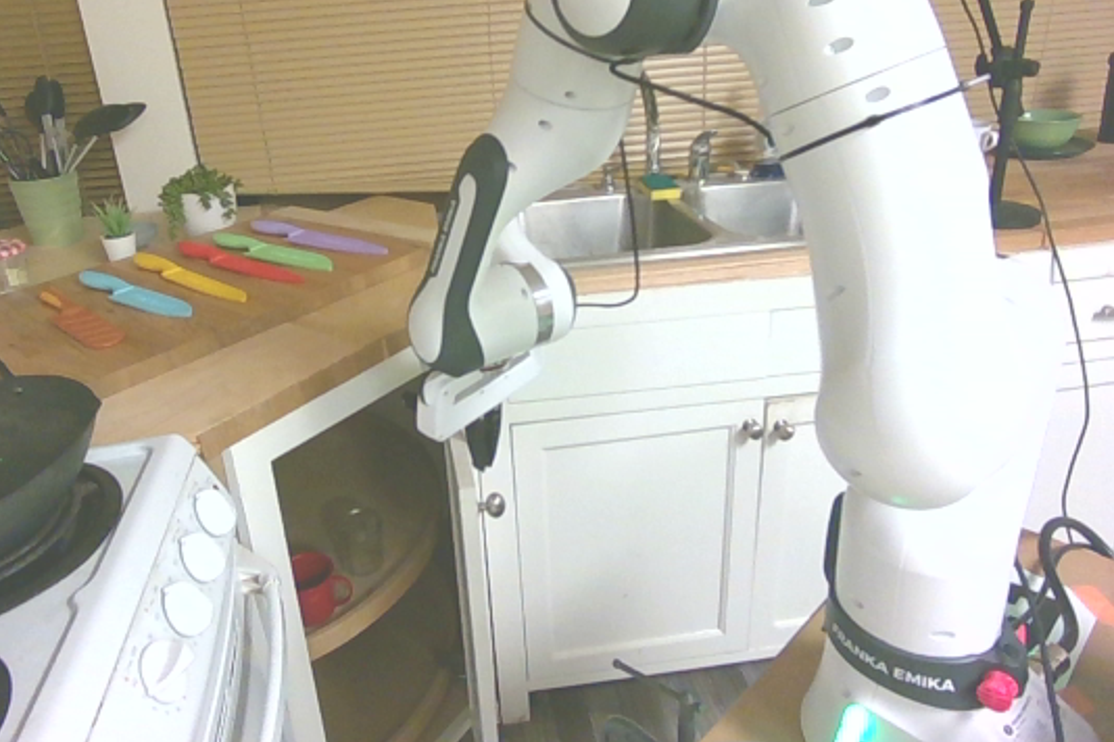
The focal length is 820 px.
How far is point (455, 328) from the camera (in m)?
0.782
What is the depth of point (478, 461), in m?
1.053
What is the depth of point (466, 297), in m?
0.766
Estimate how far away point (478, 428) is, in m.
1.014
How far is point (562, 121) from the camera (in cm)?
68.5
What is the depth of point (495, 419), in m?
1.035
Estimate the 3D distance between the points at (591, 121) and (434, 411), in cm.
39.5
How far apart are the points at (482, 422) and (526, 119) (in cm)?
44.1
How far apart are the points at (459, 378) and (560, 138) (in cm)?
26.3
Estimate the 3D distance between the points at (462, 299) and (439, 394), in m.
0.195
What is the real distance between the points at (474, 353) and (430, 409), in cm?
16.6
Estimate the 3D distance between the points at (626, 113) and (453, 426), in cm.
42.9
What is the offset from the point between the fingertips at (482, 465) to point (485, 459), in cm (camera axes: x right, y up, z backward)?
0.2, 1.2, 2.2
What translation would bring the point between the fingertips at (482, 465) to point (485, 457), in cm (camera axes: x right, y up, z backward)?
0.2, 1.5, 2.4
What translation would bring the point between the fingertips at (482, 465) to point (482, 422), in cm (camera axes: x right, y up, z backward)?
0.0, 6.4, 4.9
